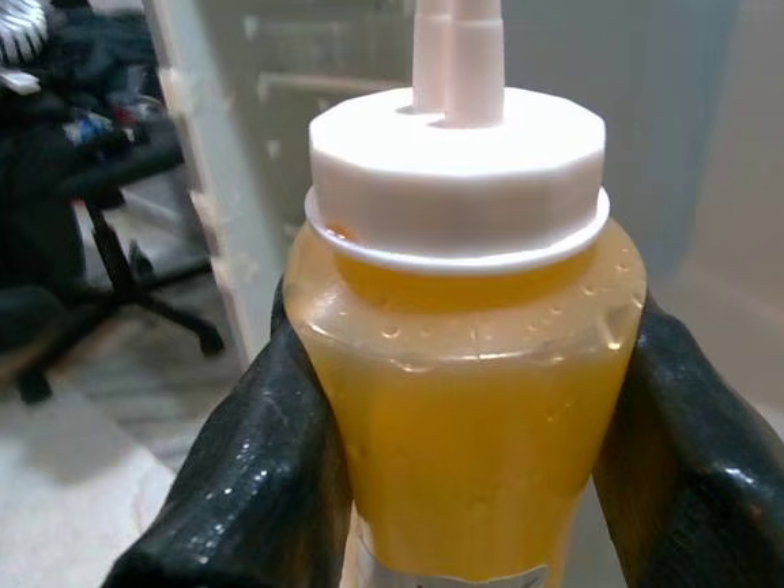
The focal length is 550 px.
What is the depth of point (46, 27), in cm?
96.6
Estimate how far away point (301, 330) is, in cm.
6.4
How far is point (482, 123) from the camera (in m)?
0.060
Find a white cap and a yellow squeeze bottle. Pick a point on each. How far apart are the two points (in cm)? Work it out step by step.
White cap: pixel (471, 178), depth ~ 5.4 cm
Yellow squeeze bottle: pixel (466, 283), depth ~ 5.7 cm
Offset across the image ~ 1.0 cm
Depth offset = 5.7 - 5.4 = 0.3 cm
Total distance = sqrt(offset across the image**2 + depth offset**2) = sqrt(1.0**2 + 0.3**2) = 1.0 cm
